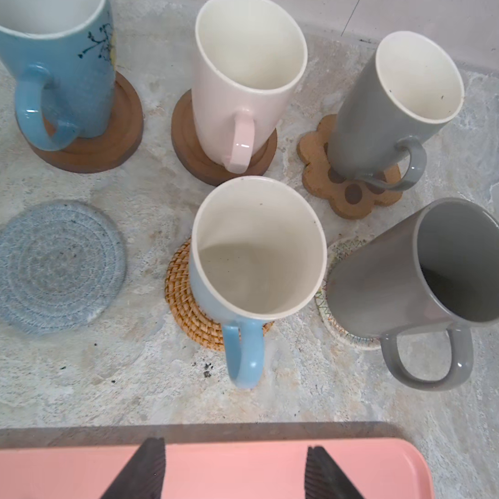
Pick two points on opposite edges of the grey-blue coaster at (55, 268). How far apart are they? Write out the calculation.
True span ~ 10.2 cm
Edges: (41, 205), (68, 328)
Apparent span = sqrt((68 - 41)**2 + (328 - 205)**2) = 126 px
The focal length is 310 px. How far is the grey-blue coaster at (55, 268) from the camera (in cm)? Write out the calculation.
Depth = focal length * true span / apparent span = 310 * 10.2 / 126 = 25.1 cm
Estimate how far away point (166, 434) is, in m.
0.248
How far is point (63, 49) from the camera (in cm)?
18.7
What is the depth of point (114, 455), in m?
0.232
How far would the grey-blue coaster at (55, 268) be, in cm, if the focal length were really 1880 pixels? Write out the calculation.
Depth = focal length * true span / apparent span = 1880 * 10.2 / 126 = 152.2 cm
